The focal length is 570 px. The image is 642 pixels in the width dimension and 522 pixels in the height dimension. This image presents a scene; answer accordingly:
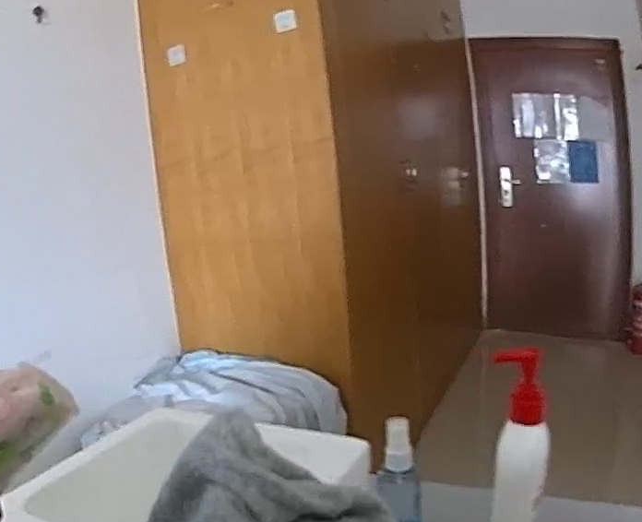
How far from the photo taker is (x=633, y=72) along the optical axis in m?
3.17

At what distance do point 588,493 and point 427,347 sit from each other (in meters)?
0.91

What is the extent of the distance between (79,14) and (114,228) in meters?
0.65

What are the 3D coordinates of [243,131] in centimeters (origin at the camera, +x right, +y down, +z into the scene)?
(-20.6, -36.8, 154.6)

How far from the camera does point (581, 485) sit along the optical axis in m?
1.79

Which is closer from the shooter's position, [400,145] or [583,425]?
[400,145]

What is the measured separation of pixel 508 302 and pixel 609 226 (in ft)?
2.94

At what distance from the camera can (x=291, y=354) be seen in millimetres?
1605

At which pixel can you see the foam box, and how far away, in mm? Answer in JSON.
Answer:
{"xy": [111, 521], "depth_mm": 332}

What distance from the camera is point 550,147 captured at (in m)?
3.49

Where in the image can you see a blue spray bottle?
(397,493)

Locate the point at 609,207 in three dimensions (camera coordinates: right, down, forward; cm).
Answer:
(187.6, -46.2, 338.4)

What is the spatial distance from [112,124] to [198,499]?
1.57 meters

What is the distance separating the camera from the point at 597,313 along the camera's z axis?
3.50m

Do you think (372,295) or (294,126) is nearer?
(294,126)

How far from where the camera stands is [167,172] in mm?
1670

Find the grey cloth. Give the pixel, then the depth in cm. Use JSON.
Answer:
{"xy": [258, 512], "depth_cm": 11.9}

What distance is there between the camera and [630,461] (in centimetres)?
191.8

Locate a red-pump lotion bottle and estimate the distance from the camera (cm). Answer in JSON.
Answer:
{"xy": [517, 503], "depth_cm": 36.1}

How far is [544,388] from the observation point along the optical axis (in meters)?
2.72

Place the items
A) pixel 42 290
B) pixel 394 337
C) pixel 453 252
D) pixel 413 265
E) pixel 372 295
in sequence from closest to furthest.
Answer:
1. pixel 42 290
2. pixel 372 295
3. pixel 394 337
4. pixel 413 265
5. pixel 453 252
